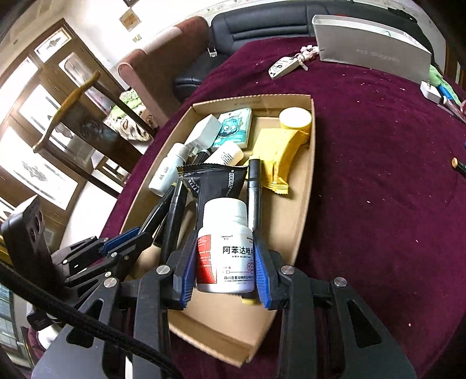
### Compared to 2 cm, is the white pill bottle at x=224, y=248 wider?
yes

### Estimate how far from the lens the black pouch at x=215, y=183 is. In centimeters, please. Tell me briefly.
About 17.0 cm from the camera.

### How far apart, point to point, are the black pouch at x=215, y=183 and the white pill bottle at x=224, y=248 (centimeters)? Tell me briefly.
8.6 cm

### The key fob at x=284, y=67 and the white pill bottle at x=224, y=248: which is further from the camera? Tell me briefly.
Looks like the key fob.

